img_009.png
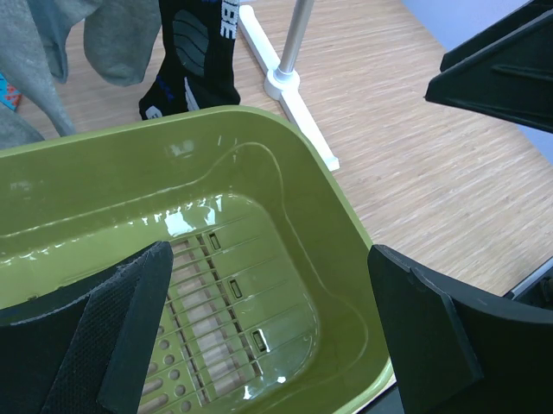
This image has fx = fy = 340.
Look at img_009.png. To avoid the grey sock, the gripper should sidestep right.
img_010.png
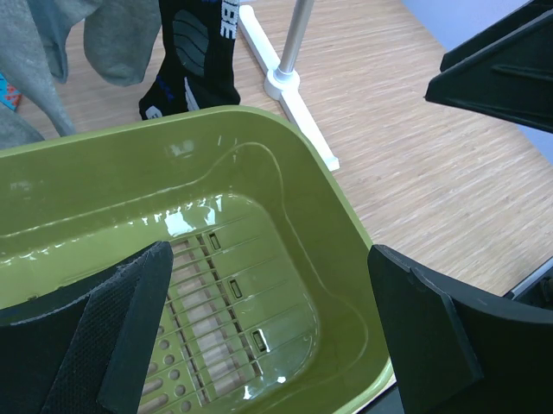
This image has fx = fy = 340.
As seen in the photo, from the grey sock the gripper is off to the right.
